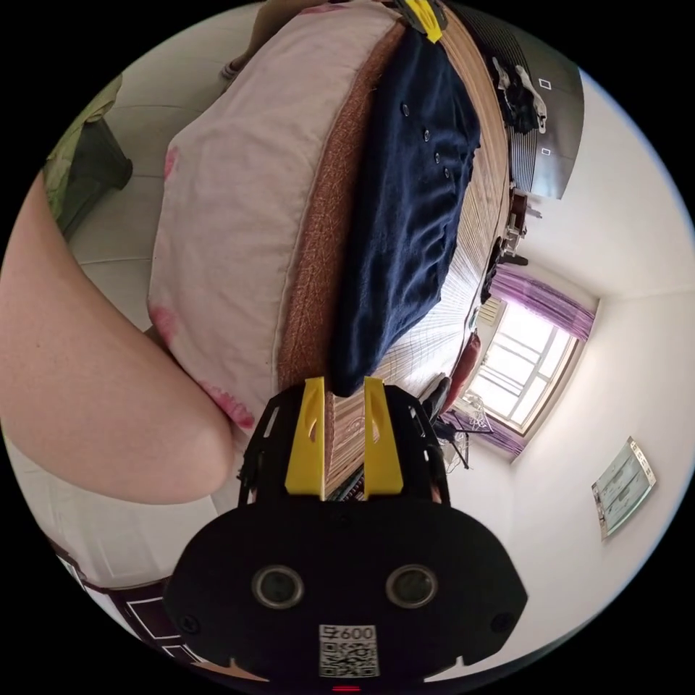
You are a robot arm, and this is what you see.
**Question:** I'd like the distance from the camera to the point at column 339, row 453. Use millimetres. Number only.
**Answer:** 303

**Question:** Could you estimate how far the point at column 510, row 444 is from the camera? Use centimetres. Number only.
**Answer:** 365.8

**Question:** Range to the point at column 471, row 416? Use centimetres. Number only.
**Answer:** 318.8

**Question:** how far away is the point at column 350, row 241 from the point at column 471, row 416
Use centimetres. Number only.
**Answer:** 395.3

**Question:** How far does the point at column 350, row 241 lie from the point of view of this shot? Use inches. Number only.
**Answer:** 6.9

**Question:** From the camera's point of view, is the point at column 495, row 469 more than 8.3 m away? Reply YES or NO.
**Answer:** NO

